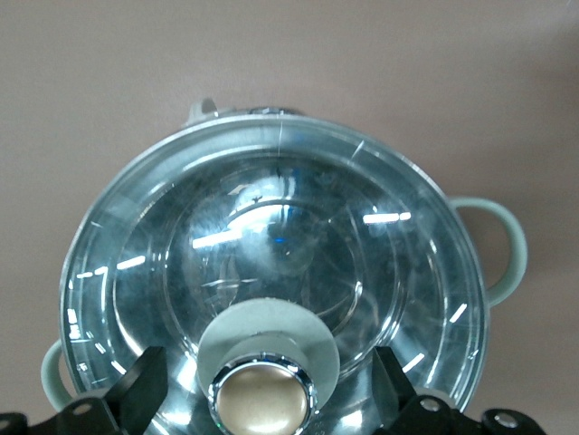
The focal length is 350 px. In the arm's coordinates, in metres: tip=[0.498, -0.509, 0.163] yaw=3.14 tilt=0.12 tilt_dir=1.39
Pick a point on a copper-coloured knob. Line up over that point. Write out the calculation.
Copper-coloured knob: at (263, 399)
Spot straight below the gripper: (270, 354)
Gap right in the image ≈ 0.000 m
Gap up in the image ≈ -0.004 m
Image right, in the arm's axes = (cos(yaw), sin(yaw)) = (cos(3.14), sin(3.14)) = (-1.000, 0.002)
Image up, in the arm's axes = (-sin(yaw), cos(yaw)) = (-0.002, -1.000)
Move = gap right · image right + gap up · image up = 0.000 · (-1.000, 0.002) + (-0.004) · (-0.002, -1.000) = (0.000, 0.004) m
New position = tip + move = (0.498, -0.509) + (0.000, 0.004) = (0.498, -0.505) m
Distance to move = √(0.000² + 0.004²) = 0.004 m
Lined up before the move (within 0.02 m)? 0.004 < 0.02, so yes
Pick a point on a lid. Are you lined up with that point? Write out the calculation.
Lid: at (272, 236)
Spot straight below the gripper: (270, 354)
Gap right in the image ≈ -0.001 m
Gap up in the image ≈ 0.043 m
Image right, in the arm's axes = (cos(yaw), sin(yaw)) = (cos(3.14), sin(3.14)) = (-1.000, 0.002)
Image up, in the arm's axes = (-sin(yaw), cos(yaw)) = (-0.002, -1.000)
Move = gap right · image right + gap up · image up = -0.001 · (-1.000, 0.002) + 0.043 · (-0.002, -1.000) = (0.001, -0.043) m
New position = tip + move = (0.498, -0.509) + (0.001, -0.043) = (0.499, -0.552) m
Distance to move = √(0.001² + (-0.043)²) = 0.043 m
Lined up (within 0.02 m)? 0.043 ≥ 0.02, so no
